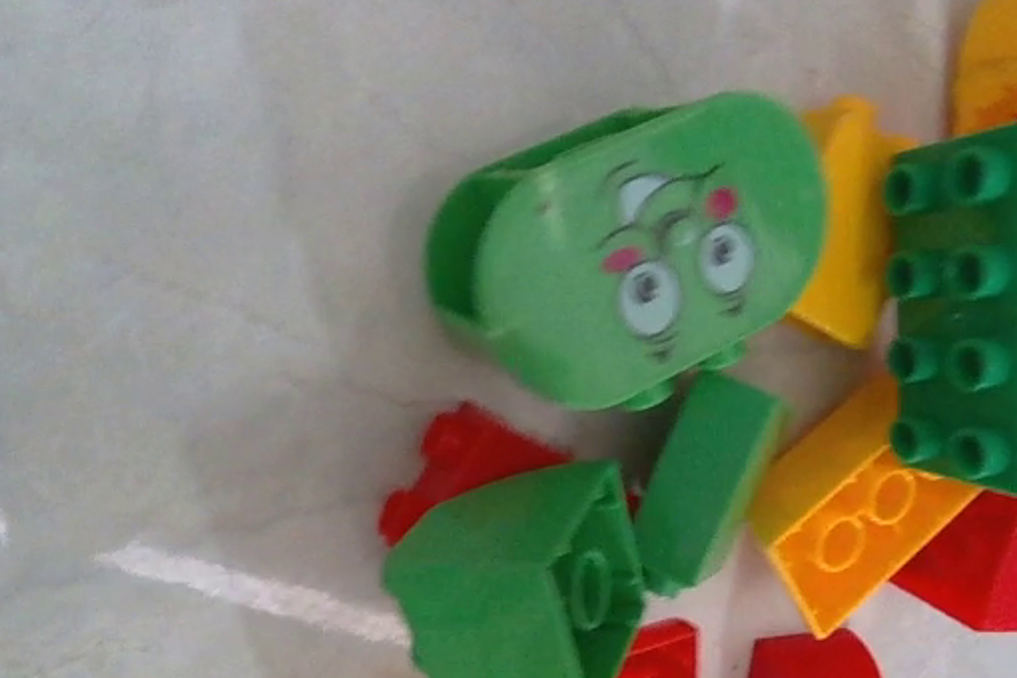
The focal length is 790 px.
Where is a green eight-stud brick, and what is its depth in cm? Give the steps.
Position in the image: (998, 308)
Edges: (992, 489), (1000, 128)
Apparent size = √((1000 - 992)² + (489 - 128)²) = 361 px
True size ≈ 6.2 cm
Depth = focal length × true size / apparent size = 790 × 6.2 / 361 = 13.6 cm
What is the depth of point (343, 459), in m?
0.141
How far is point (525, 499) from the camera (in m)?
0.127
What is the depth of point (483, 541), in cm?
11.8
